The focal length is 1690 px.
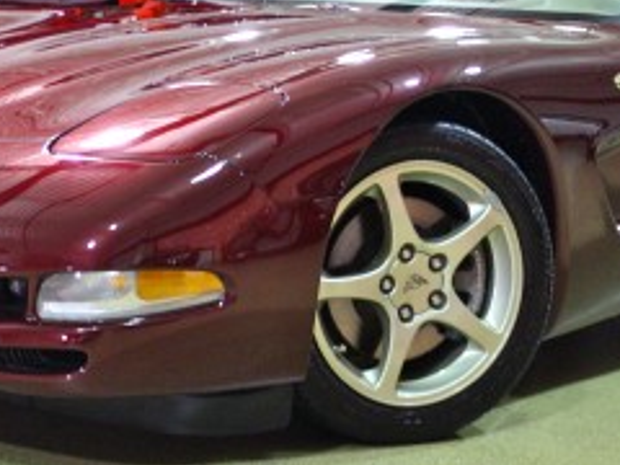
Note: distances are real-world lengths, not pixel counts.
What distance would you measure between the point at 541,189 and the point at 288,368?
0.68 meters

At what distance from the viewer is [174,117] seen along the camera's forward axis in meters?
2.62

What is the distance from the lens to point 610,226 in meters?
3.17

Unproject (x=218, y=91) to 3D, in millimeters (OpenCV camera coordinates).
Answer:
(-147, -226, 2698)

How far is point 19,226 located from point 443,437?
2.85 ft

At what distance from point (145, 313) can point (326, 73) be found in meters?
0.53

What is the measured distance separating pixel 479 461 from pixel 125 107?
827 millimetres

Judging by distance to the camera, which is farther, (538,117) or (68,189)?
(538,117)

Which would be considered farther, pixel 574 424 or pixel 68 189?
pixel 574 424

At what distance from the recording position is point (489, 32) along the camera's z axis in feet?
10.2

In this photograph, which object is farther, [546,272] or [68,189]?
[546,272]

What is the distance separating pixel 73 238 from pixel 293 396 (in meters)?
0.54

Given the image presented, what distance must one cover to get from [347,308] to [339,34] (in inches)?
20.8

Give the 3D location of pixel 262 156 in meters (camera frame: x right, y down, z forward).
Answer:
(-0.07, -0.12, 2.58)

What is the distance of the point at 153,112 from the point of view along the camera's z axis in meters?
2.65

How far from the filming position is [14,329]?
250cm

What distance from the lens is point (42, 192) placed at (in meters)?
2.52

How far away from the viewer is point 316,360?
2742mm

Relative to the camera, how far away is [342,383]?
278cm

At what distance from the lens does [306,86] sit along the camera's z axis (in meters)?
2.70

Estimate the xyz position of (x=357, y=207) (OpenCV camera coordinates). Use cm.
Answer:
(8, -4, 281)
